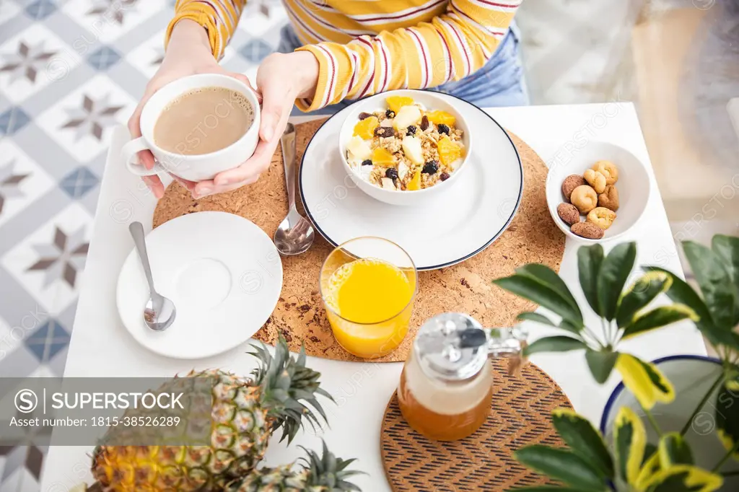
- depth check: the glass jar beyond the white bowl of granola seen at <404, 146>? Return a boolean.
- False
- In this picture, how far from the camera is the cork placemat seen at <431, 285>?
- The distance between the camera and the cork placemat seen at <431, 285> comes out to 0.791 m.
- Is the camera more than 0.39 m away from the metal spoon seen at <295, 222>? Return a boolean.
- True
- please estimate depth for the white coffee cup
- From the lens, the white coffee cup is about 0.755 m away.
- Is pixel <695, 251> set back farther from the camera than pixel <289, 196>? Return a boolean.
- False
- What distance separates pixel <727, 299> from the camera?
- In camera coordinates, pixel <727, 299> has a depth of 0.522 m.
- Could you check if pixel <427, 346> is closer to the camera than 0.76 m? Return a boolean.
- True
